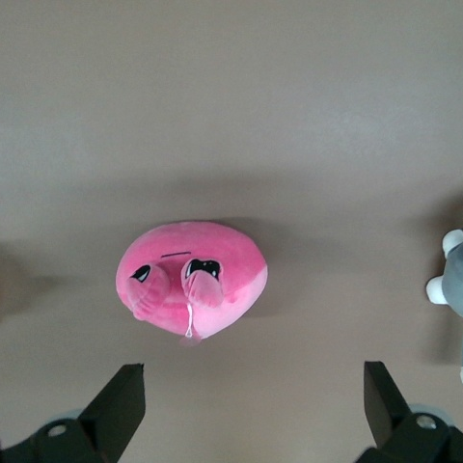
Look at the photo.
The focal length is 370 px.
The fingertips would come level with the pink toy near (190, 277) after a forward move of 21.2 centimetres.
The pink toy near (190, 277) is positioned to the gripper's left.
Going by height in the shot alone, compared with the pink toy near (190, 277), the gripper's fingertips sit lower.
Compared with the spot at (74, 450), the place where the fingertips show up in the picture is higher.
